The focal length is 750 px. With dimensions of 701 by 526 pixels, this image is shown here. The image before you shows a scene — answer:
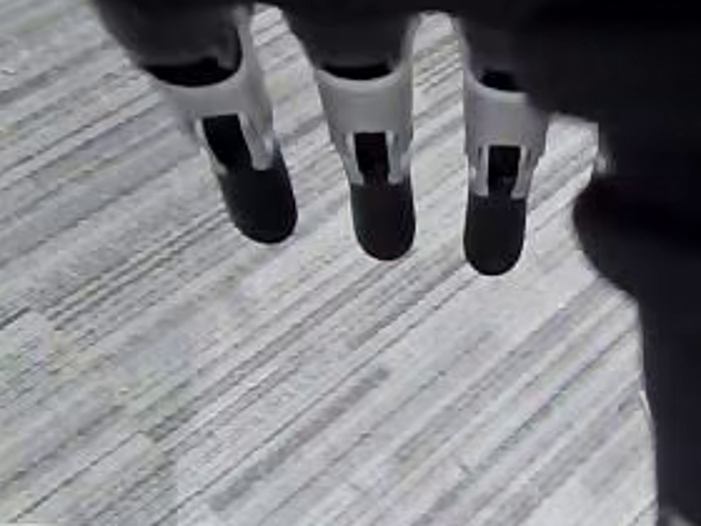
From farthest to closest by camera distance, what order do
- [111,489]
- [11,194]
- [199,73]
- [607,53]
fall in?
[11,194]
[111,489]
[199,73]
[607,53]

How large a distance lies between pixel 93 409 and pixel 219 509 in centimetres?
11.6

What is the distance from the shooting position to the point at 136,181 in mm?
666

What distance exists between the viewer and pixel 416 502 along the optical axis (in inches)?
23.45

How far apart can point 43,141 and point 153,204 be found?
90 millimetres

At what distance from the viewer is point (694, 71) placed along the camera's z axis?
7.5 centimetres

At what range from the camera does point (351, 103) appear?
0.581ft

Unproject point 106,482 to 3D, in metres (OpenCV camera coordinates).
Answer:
(-0.175, 0.160, 0.566)

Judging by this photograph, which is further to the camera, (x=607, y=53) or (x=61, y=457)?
(x=61, y=457)

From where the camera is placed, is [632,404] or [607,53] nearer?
[607,53]

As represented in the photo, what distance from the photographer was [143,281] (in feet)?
2.076

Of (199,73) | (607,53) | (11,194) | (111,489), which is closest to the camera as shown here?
(607,53)

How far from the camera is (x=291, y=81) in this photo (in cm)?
73.3

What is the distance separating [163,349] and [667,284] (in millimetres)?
563

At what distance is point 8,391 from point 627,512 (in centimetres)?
50.0

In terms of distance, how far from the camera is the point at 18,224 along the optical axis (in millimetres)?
635

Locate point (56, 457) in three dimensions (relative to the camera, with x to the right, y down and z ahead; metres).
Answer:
(-0.208, 0.141, 0.568)

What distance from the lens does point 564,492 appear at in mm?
620

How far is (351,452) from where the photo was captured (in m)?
0.604

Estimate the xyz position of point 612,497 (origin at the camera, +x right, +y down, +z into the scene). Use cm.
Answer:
(23.0, 20.5, 62.6)

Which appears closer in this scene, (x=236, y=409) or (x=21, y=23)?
(x=236, y=409)

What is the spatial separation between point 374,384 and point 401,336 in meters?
0.050

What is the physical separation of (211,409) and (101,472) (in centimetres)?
8.8
